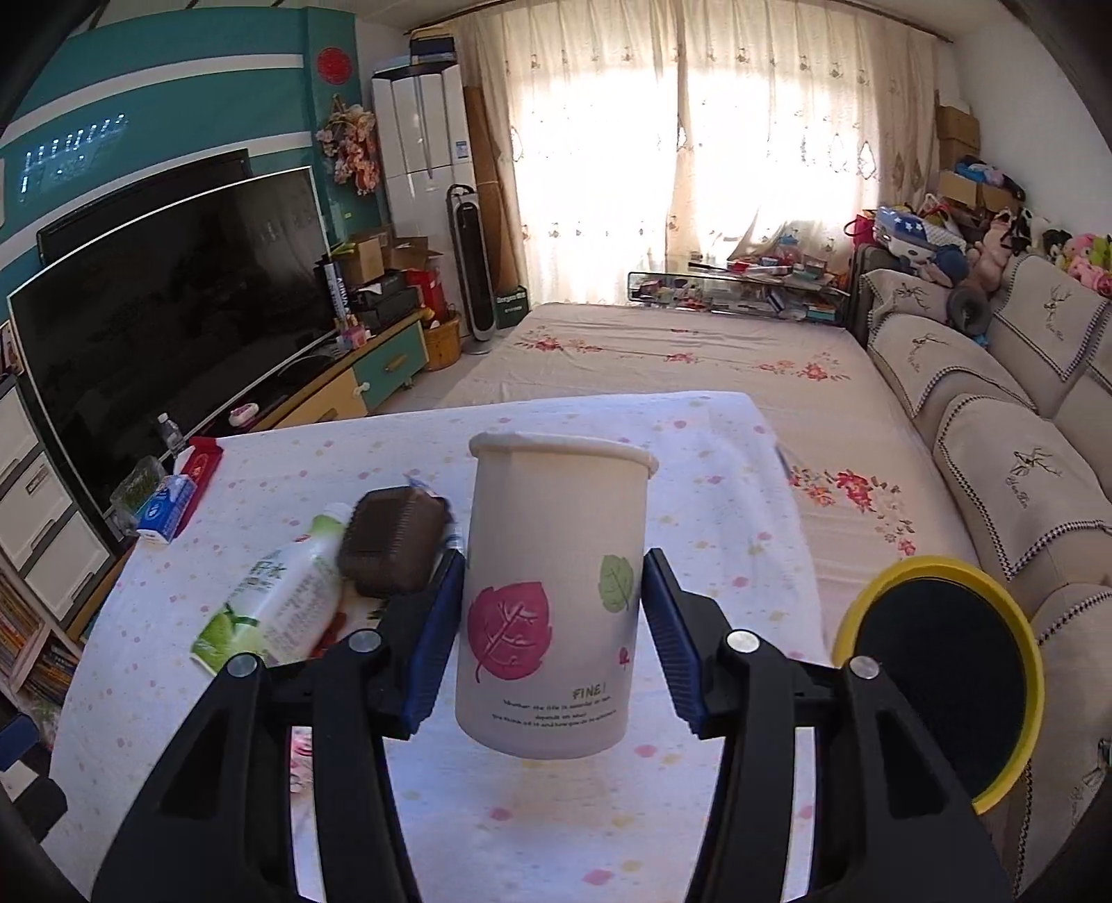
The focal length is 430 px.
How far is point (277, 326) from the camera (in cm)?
150.4
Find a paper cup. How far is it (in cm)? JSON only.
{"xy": [553, 605], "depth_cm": 9.1}
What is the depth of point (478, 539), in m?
0.097
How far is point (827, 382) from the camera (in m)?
1.421
